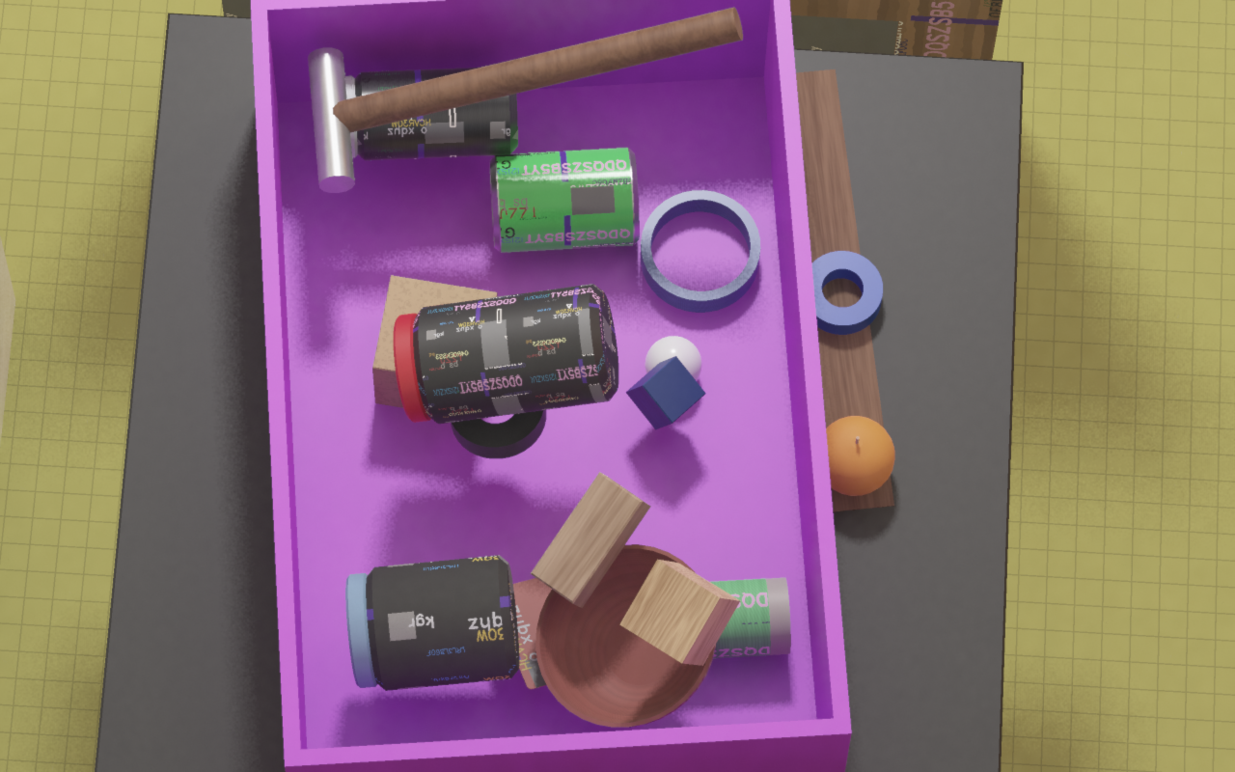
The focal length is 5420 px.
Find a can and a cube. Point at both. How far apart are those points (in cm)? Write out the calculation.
Can: pixel (564, 200), depth ≈ 407.6 cm
Cube: pixel (679, 613), depth ≈ 385.0 cm
Gap in the image plane ≈ 31.3 cm
Depth gap = 407.6 − 385.0 = 22.6 cm
Distance = √(gap in the image plane² + depth gap²) = √(31.3² + 22.6²) = 38.6 cm
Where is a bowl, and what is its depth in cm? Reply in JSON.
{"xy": [610, 653], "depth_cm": 396.3}
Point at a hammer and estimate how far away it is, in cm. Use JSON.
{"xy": [486, 83], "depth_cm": 400.7}
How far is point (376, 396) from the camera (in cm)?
407.4
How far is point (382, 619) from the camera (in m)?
3.883
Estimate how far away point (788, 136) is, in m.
3.992
